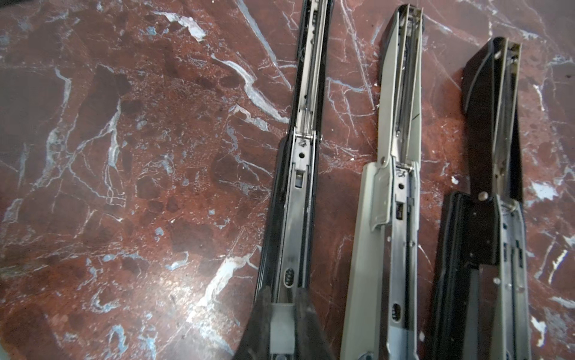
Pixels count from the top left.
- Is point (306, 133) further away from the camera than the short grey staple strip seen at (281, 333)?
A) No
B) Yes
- B) Yes
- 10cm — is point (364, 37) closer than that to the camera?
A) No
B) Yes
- A) No
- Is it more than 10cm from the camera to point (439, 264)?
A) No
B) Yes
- B) Yes
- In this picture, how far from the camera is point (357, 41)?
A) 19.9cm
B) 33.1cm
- A) 19.9cm
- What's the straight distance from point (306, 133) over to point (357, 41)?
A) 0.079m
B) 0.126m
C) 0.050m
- B) 0.126m
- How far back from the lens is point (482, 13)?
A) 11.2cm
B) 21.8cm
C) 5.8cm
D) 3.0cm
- B) 21.8cm
